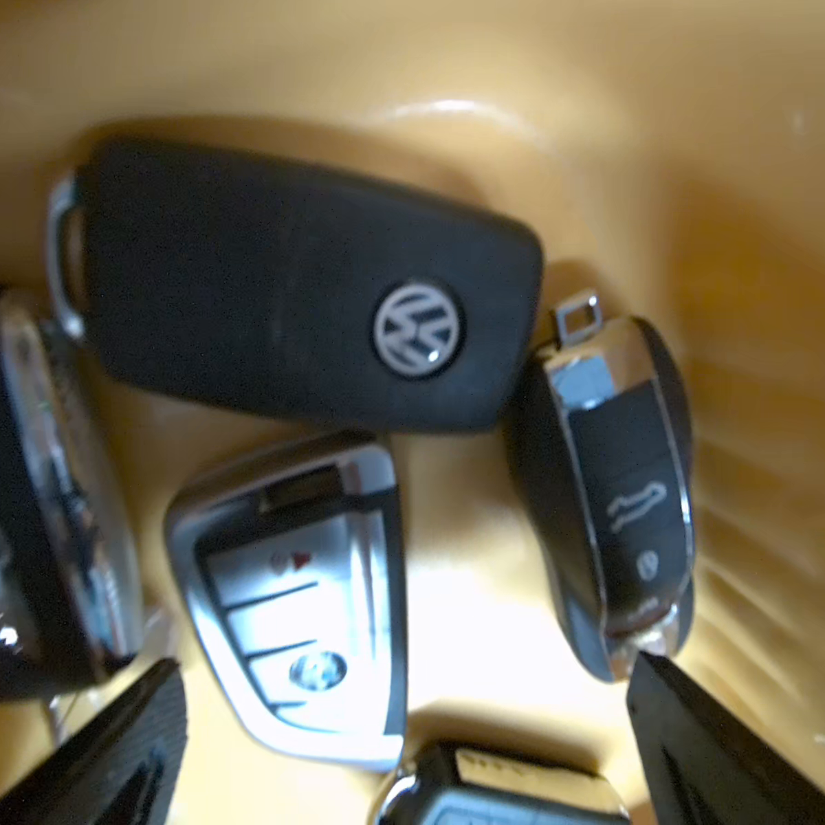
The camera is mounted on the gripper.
Say how the jaws should travel, in their own frame, to arrive at the car key at <461, 783>. Report lengths in centimeters.
=> right by 1 cm, down by 3 cm, back by 0 cm
